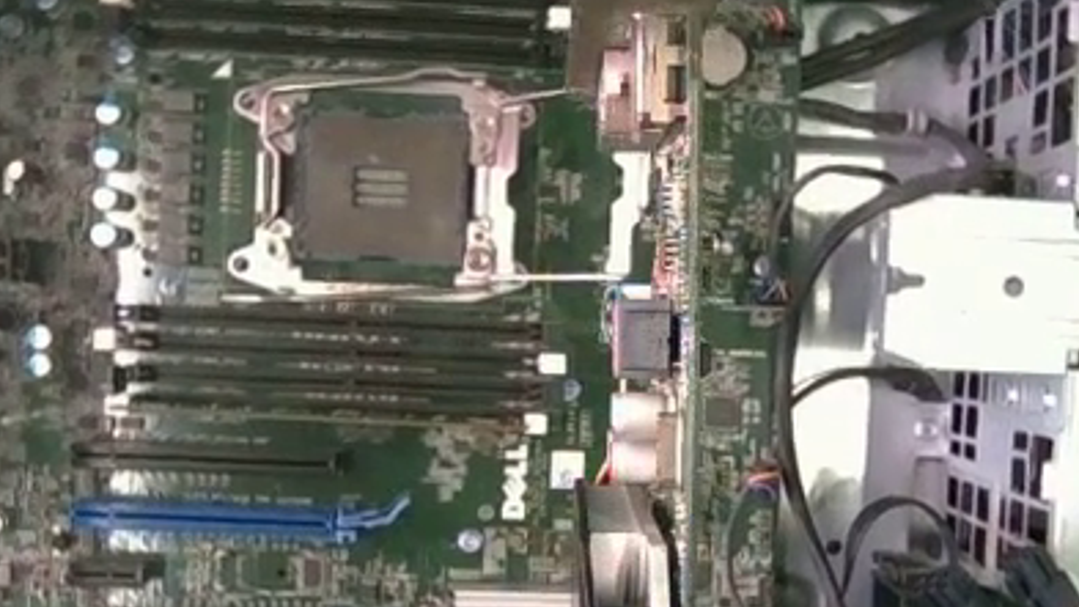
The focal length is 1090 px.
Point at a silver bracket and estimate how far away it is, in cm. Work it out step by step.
Pixel: (1003, 284)
Endpoints: (1029, 372), (1039, 202)
Size in the image = sqrt((1039 - 1029)^2 + (372 - 202)^2) = 170 px
Physical size: about 4.7 cm
Distance from the camera = focal length * physical size / size in the image = 1090 * 4.7 / 170 = 30.1 cm
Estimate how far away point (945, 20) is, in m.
0.386
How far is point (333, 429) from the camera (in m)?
0.374
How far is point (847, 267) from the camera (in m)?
0.390
